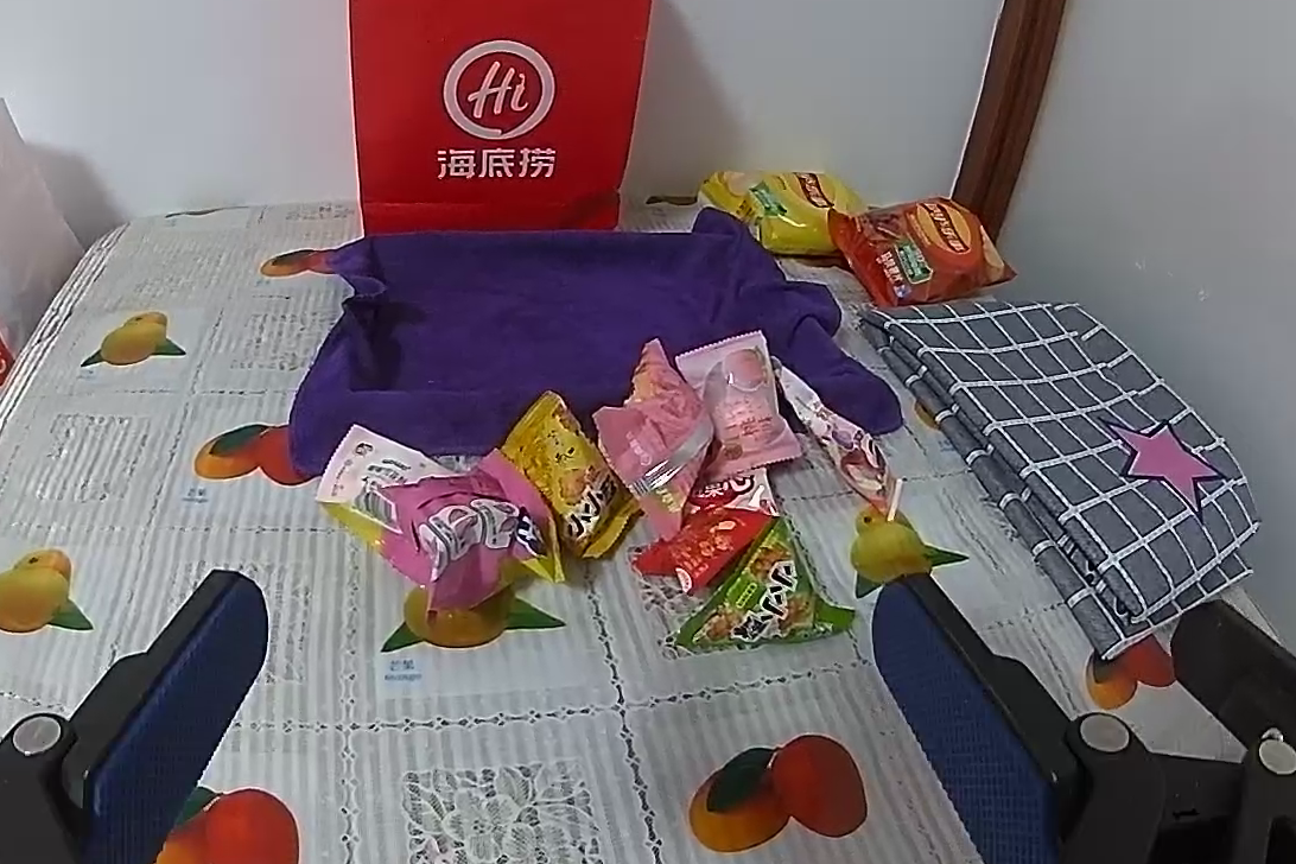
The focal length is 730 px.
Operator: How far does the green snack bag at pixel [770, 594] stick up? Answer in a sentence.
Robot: It's 2.4 inches tall.
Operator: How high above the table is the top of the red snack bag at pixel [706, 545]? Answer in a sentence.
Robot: It reaches 2.4 inches.
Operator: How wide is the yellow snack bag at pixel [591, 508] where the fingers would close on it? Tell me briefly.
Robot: Probably around 1.5 inches.
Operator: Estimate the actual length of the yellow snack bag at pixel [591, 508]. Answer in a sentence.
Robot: It's about 3.3 inches long.
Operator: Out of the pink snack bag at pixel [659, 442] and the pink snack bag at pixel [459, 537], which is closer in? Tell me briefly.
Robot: The pink snack bag at pixel [459, 537], it seems.
